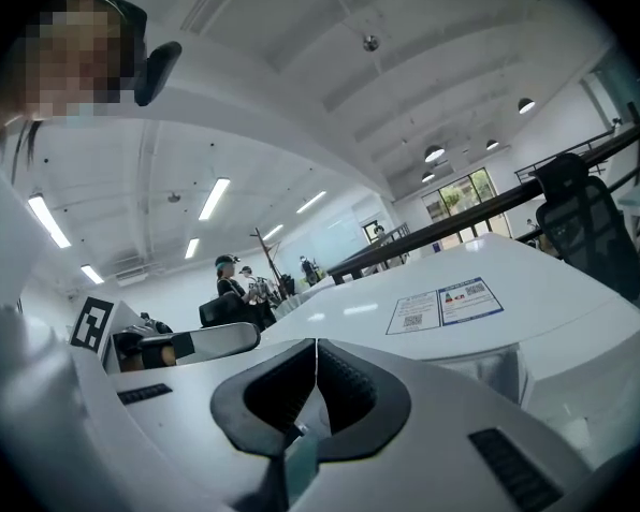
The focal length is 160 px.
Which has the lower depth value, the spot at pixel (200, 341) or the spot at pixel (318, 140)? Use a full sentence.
For the spot at pixel (200, 341) versus the spot at pixel (318, 140), closer to the camera is the spot at pixel (200, 341).
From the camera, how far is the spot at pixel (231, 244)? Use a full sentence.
The range from the camera to the spot at pixel (231, 244) is 16 feet.
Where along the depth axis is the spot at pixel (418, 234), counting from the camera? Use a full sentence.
Measured from the camera, the spot at pixel (418, 234) is 2 feet away.
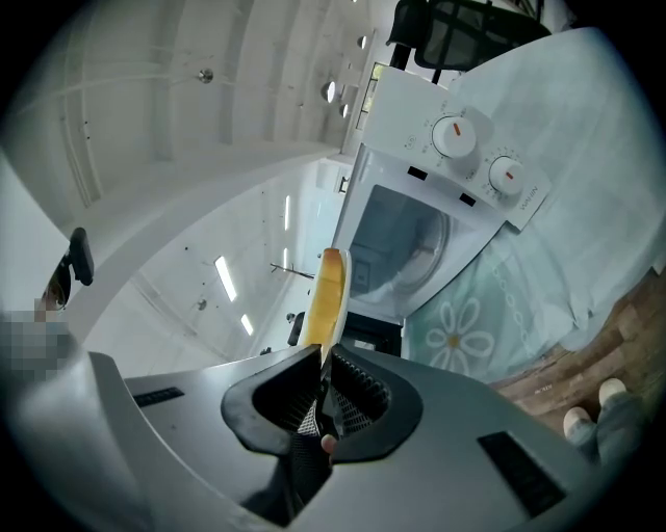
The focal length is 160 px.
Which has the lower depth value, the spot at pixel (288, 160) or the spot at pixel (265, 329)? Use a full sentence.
For the spot at pixel (288, 160) versus the spot at pixel (265, 329), closer to the camera is the spot at pixel (288, 160).
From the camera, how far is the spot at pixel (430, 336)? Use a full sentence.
The range from the camera to the spot at pixel (430, 336) is 1 foot.
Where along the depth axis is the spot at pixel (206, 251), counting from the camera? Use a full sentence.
Measured from the camera, the spot at pixel (206, 251) is 9 feet away.
